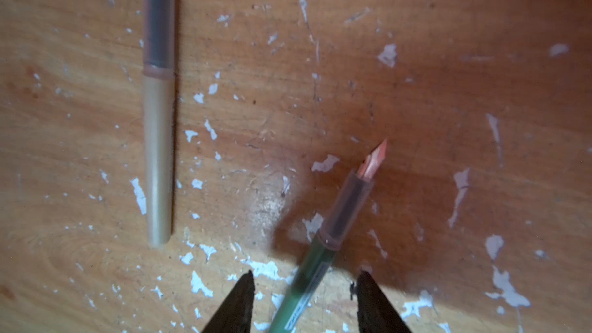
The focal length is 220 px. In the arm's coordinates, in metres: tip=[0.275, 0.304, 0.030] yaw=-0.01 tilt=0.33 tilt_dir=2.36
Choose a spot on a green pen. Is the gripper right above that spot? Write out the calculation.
Green pen: pixel (327, 241)
Spot straight below the gripper: (306, 274)
Offset right in the picture ≈ 0.009 m
Offset up in the picture ≈ 0.017 m
Picture right, in the arm's axes = (cos(yaw), sin(yaw)) = (cos(-0.01), sin(-0.01)) = (1.000, -0.010)
Picture up, in the arm's axes = (-sin(yaw), cos(yaw)) = (0.010, 1.000)
Move = offset right · picture right + offset up · picture up = 0.009 · (1.000, -0.010) + 0.017 · (0.010, 1.000) = (0.009, 0.017) m
Target = tip + move = (0.275, 0.304) + (0.009, 0.017) = (0.284, 0.321) m
Distance to move = √(0.009² + 0.017²) = 0.019 m
Lined up (within 0.02 m)? 0.019 < 0.02, so yes
